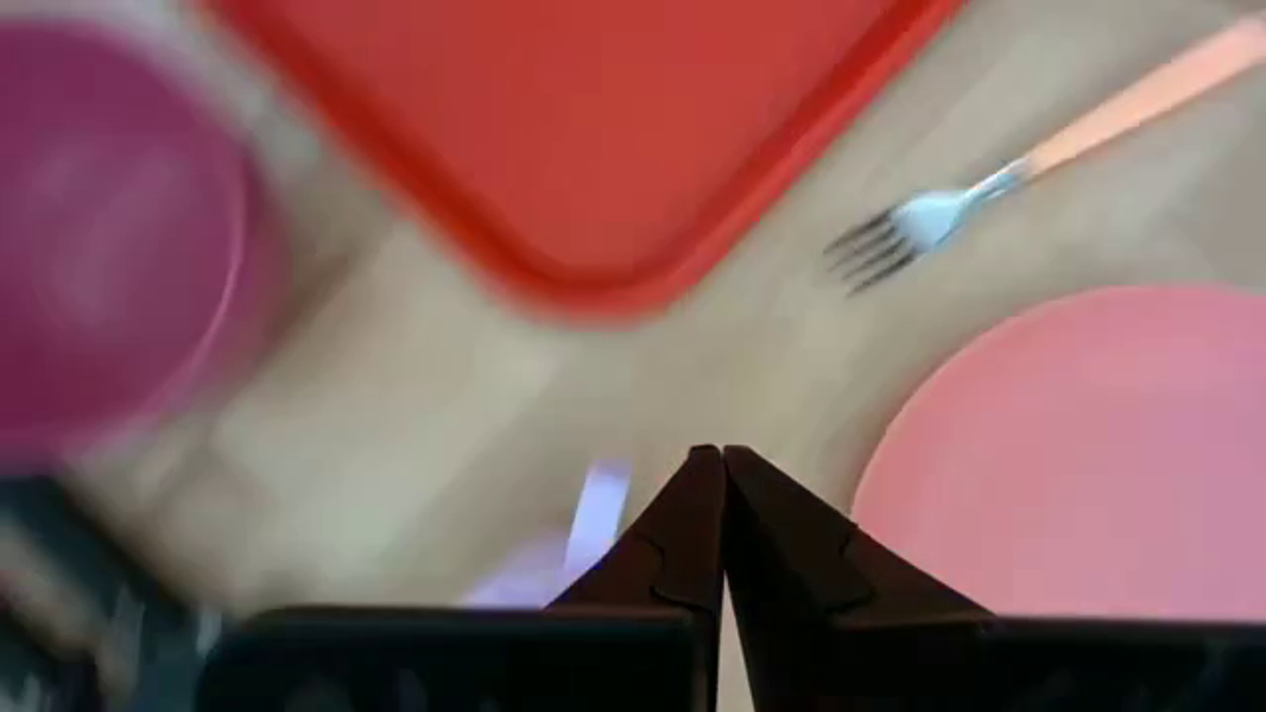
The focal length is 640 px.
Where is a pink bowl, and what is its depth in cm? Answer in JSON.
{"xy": [143, 260], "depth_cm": 27.9}
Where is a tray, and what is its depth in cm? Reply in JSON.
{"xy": [596, 129], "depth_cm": 28.3}
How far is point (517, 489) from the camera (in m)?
0.283
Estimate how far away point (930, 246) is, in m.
0.280
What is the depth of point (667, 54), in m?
0.283
